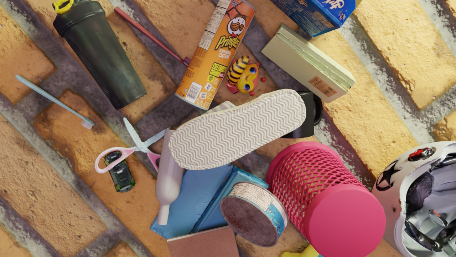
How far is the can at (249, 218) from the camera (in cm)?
63.0
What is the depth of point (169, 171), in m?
0.65
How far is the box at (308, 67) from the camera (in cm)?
66.0
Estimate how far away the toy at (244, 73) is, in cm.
65.9
